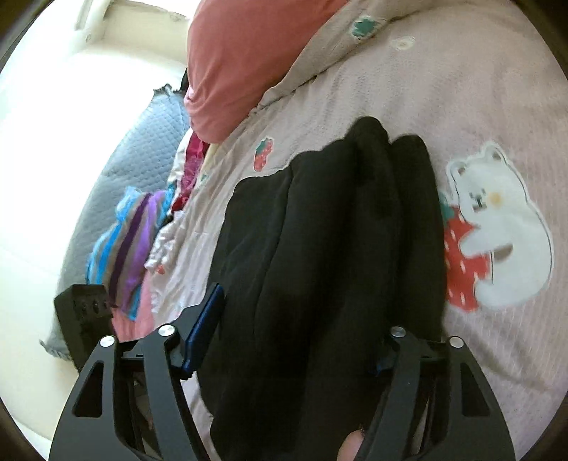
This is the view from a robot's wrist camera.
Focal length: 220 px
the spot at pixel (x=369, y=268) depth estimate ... 0.092m
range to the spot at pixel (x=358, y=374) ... 0.069m
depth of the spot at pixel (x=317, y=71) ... 0.258m
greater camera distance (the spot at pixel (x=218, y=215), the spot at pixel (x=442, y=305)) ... the spot at pixel (x=218, y=215)
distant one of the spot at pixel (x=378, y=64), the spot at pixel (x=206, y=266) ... the spot at pixel (x=206, y=266)
